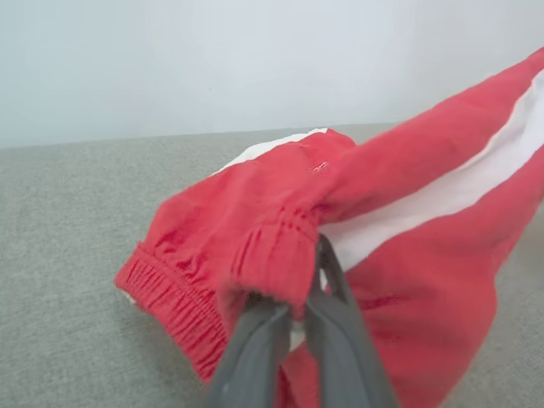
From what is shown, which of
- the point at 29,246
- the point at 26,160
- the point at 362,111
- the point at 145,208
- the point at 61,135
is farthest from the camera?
the point at 362,111

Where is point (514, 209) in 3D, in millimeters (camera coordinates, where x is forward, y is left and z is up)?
(160, -107, -2)

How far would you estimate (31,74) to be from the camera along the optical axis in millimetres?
452

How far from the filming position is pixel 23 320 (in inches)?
7.16

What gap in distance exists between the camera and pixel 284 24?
55.8cm

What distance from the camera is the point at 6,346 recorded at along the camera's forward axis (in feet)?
0.557

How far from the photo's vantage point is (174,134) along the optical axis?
56.7cm

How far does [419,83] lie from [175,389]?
2.375ft

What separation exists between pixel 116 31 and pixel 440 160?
45.0cm

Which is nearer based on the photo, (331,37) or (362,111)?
(331,37)

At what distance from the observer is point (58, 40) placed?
448 mm

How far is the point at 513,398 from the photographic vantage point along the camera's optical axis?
190 mm

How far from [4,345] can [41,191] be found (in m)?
0.129

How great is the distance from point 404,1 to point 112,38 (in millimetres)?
450

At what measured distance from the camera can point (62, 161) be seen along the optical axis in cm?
31.3

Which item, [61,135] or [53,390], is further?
[61,135]

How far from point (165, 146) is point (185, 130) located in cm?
21.8

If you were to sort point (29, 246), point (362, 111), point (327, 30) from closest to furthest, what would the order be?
point (29, 246) → point (327, 30) → point (362, 111)

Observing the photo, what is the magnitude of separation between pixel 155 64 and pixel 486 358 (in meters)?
0.489

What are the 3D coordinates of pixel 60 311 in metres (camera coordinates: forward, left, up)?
(0.189, 0.105, -0.054)

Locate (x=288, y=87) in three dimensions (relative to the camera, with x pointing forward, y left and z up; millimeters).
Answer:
(612, -27, 182)

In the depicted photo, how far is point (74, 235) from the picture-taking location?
0.770 ft

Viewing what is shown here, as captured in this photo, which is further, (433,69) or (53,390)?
(433,69)
